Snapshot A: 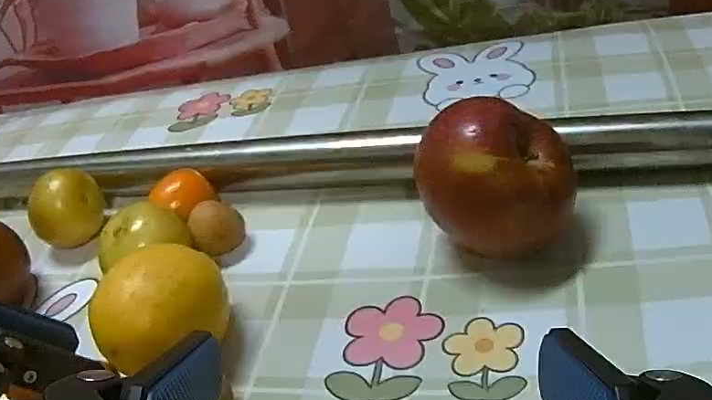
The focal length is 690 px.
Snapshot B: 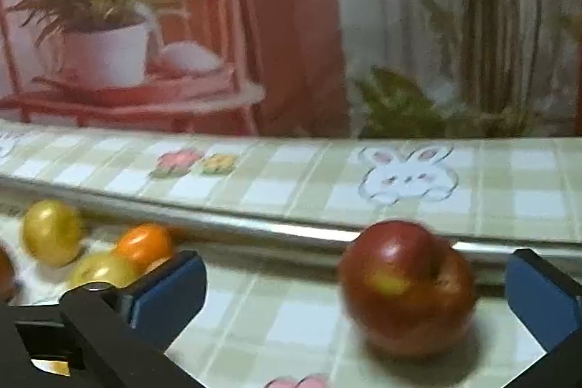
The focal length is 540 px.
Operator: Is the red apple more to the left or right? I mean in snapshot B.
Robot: Right.
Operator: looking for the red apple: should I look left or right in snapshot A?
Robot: Right.
